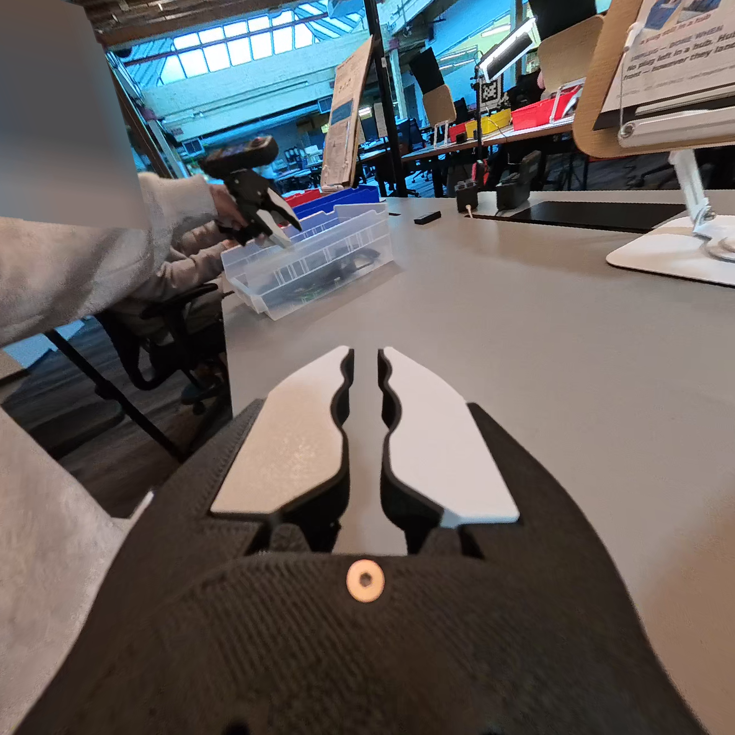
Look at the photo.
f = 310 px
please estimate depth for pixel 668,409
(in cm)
21.3 centimeters
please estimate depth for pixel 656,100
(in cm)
27.6 centimeters
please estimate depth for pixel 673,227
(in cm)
39.8 centimeters
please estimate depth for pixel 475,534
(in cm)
6.2 centimeters
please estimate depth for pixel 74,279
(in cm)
38.5 centimeters
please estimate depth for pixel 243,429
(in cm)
8.5 centimeters
